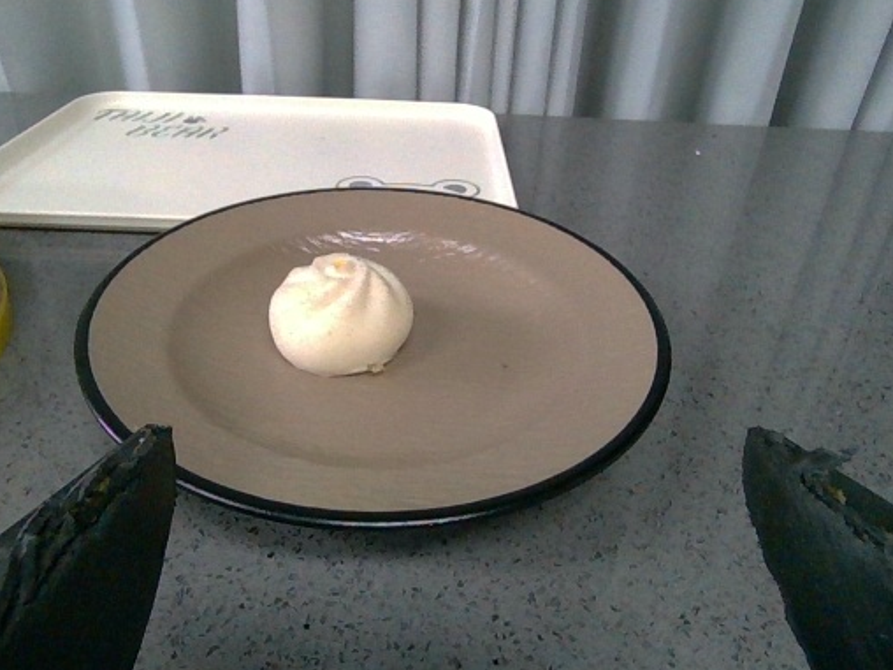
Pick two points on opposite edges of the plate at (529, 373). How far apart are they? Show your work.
Physical span: about 20.5 cm
Edges: (76, 357), (668, 357)
Span in the image = 668 - 76 = 592 px
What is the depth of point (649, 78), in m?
0.65
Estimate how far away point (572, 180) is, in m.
0.53
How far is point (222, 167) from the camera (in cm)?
53.5
